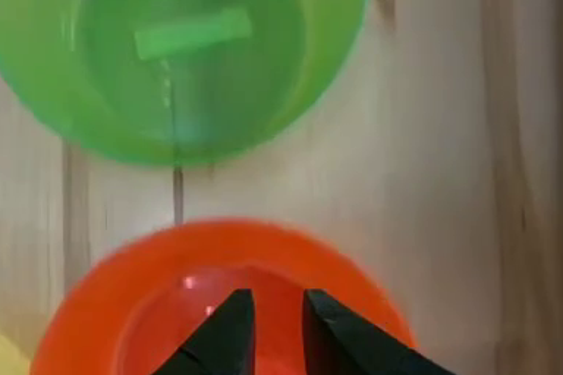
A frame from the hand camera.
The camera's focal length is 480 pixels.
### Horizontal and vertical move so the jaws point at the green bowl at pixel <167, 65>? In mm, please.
left 40mm, up 53mm

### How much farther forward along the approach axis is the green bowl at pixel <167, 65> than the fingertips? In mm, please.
about 105mm

